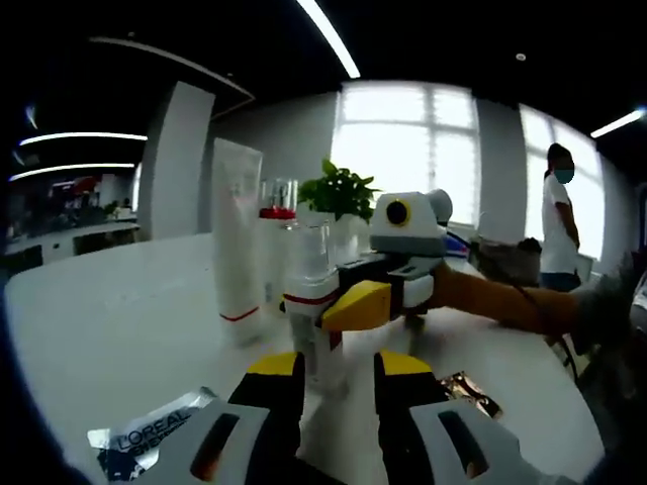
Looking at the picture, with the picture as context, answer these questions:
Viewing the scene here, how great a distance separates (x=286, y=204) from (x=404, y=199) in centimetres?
13.4

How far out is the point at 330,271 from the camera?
12.3cm

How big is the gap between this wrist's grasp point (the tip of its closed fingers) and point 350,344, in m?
0.100

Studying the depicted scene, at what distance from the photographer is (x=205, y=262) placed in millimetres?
459

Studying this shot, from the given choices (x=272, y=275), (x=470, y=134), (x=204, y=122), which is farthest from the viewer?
(x=204, y=122)

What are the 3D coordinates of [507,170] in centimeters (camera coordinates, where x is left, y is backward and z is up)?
(-194.5, -166.7, 95.6)

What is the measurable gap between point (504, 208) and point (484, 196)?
287mm

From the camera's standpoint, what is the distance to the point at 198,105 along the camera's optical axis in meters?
1.861

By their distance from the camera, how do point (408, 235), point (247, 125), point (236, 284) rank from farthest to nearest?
point (247, 125)
point (408, 235)
point (236, 284)

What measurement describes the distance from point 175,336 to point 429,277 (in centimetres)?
25.2

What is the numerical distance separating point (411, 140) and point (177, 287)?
2.487 m

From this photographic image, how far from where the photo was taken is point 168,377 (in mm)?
115

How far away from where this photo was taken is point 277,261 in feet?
0.801

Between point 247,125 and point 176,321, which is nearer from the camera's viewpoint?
point 176,321

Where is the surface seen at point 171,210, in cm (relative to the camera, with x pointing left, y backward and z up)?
(193.1, -196.9, 53.5)

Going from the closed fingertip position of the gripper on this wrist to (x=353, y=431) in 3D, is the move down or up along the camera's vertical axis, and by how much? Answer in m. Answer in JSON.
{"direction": "down", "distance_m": 0.064}

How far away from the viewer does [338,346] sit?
5.31 inches

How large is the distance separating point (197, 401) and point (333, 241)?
32.63 inches

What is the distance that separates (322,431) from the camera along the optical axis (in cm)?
10.3

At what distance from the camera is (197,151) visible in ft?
6.938

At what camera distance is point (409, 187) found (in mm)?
2155

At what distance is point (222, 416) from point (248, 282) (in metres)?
0.145

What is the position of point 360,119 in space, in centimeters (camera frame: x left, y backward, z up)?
(-31.6, -219.8, 163.6)

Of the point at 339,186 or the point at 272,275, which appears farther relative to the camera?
the point at 339,186

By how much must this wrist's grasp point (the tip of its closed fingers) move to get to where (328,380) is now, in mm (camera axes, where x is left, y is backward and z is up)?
(2, -9, -38)

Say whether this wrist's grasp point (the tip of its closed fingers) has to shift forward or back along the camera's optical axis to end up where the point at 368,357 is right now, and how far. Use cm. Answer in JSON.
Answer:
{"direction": "forward", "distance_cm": 6.6}

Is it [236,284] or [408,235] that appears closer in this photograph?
[236,284]
